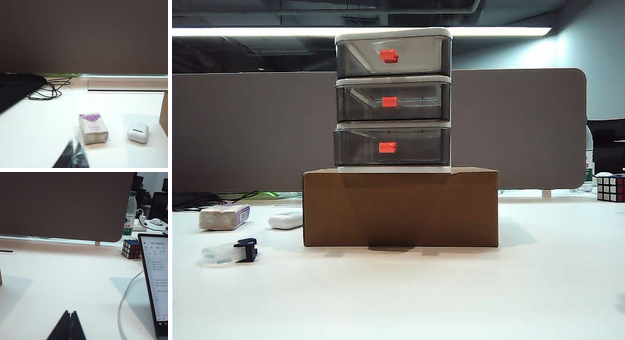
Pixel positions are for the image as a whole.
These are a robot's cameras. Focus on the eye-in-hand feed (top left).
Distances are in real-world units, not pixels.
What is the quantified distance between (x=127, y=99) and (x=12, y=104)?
0.362 metres

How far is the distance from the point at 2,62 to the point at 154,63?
0.621 m

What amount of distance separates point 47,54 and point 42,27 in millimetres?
102

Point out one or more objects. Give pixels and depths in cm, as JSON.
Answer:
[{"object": "black mat", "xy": [0, 94], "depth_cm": 53.5}]

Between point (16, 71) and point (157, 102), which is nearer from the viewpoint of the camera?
point (157, 102)

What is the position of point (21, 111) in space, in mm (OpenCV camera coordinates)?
(-181, 78, 469)

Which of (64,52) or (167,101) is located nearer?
(167,101)

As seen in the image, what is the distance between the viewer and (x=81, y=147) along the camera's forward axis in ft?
1.100

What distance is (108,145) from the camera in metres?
0.340

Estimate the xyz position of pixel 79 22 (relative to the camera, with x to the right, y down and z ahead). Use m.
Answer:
(-0.014, -0.223, 0.582)

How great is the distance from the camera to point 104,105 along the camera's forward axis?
487 mm

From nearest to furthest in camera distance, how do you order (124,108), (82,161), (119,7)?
(82,161)
(124,108)
(119,7)

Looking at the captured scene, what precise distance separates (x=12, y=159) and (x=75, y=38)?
44.8 centimetres

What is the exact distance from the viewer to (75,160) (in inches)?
11.96

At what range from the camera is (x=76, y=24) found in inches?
23.07

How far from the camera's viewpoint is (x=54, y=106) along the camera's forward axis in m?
0.487

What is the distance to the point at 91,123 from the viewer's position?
35.4 cm

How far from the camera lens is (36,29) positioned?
0.600 metres
